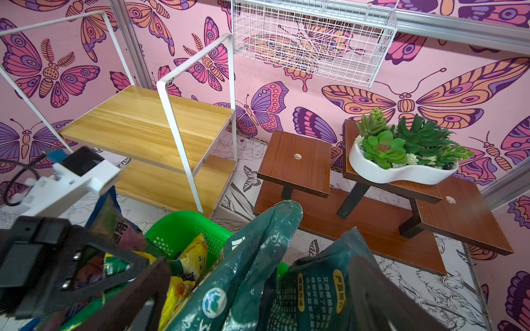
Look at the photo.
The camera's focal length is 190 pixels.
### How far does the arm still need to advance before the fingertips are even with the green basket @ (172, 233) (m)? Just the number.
0.223

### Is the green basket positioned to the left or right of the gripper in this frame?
left

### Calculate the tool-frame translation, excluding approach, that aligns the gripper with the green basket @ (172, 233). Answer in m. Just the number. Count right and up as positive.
[-0.188, -0.212]

